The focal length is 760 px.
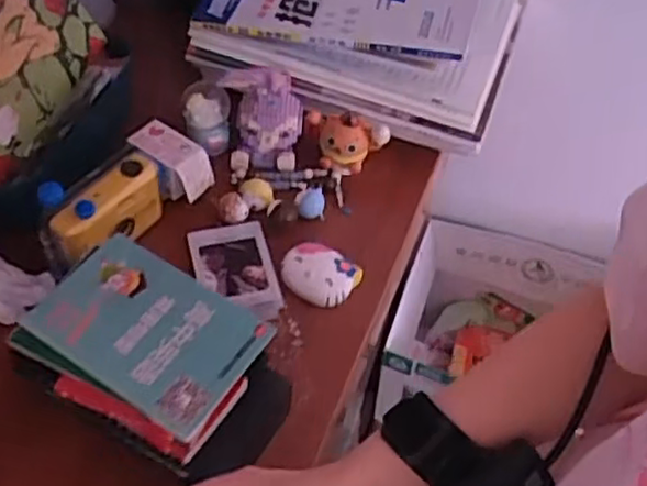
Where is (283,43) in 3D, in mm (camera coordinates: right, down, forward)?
(-37, -188, 726)

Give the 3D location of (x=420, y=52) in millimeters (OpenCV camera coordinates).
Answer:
(87, -171, 692)

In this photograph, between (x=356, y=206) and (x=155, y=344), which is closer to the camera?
(x=155, y=344)

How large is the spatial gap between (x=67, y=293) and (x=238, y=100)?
0.930ft

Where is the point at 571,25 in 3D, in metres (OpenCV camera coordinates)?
(0.289, -0.253, 0.901)

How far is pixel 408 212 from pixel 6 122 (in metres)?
0.358

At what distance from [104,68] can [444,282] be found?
66.8 cm

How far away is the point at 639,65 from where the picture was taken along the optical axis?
98.1 cm

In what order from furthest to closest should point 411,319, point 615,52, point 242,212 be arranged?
point 411,319 > point 615,52 > point 242,212

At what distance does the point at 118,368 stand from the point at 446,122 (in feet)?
1.254

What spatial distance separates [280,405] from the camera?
1.904 feet

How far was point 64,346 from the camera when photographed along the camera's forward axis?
0.505 metres

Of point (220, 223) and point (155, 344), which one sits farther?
point (220, 223)

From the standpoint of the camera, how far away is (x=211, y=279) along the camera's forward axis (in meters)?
0.653

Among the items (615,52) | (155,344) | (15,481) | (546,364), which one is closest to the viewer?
(546,364)

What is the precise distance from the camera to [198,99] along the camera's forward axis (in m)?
0.716

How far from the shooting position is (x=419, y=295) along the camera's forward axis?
122.2 centimetres

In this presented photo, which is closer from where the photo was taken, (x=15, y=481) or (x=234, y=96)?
(x=15, y=481)

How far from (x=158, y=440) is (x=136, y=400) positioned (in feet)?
0.107

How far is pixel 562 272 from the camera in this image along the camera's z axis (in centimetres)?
110.8

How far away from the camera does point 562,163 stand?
1.071m

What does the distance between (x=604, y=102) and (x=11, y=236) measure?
755 millimetres

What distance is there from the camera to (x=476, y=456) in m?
0.418
